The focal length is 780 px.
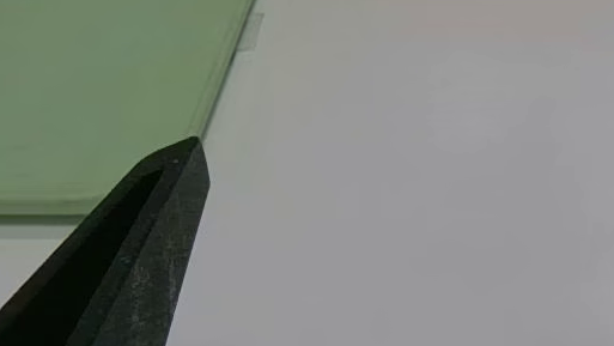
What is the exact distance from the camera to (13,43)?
14.46 inches

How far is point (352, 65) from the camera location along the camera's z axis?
0.327 metres

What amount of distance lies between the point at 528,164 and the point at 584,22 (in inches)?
3.99

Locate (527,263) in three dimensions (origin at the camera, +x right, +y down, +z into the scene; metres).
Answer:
(0.069, 0.028, 0.235)

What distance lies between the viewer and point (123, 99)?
0.325 m

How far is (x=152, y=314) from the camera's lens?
0.101m

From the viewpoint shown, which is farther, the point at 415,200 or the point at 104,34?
the point at 104,34

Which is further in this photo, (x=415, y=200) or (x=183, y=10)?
(x=183, y=10)

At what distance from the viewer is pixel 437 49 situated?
329 mm

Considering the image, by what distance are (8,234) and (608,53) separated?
0.782 feet

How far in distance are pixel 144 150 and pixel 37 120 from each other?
0.051 m

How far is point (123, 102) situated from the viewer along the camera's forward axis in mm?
323

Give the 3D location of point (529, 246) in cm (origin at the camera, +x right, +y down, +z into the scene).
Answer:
(7.1, 2.3, 24.0)

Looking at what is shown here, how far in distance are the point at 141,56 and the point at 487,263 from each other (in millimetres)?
184

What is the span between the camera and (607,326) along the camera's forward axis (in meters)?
0.213

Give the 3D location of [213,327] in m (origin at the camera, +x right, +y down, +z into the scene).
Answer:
(-0.026, 0.045, 0.234)

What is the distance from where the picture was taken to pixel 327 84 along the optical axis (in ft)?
1.051

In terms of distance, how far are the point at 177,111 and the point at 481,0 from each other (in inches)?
5.84

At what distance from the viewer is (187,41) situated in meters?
0.352

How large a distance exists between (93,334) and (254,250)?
17.2 cm
